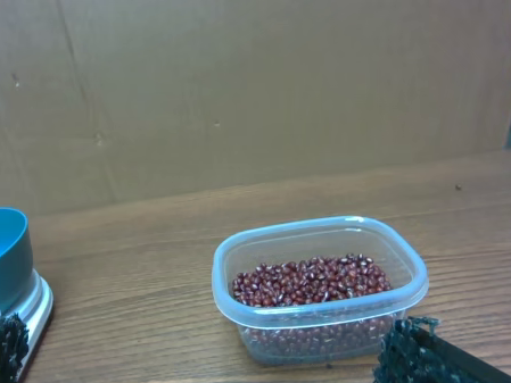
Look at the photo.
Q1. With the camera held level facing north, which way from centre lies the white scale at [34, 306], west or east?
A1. west

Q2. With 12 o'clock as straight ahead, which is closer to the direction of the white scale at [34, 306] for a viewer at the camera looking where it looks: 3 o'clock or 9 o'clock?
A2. 9 o'clock

